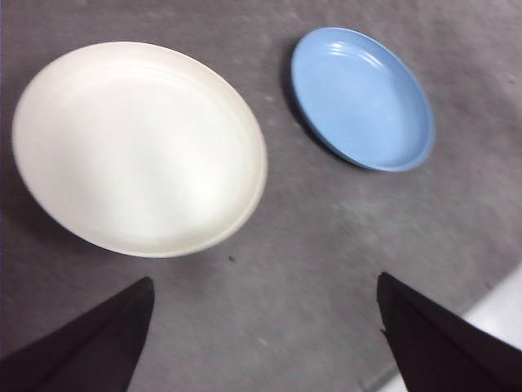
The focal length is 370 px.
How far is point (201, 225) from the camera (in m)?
0.32
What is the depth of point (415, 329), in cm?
9.5
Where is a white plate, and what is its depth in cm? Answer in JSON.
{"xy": [139, 147], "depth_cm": 33.3}
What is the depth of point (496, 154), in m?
0.55
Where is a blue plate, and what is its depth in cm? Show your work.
Position in the image: (362, 97)
Opposite edges: (299, 40), (421, 162)
Apparent size = √((421 - 299)² + (162 - 40)²) = 173 px
Real size ≈ 20.7 cm
Distance = focal length × real size / apparent size = 370 × 20.7 / 173 = 44.3 cm
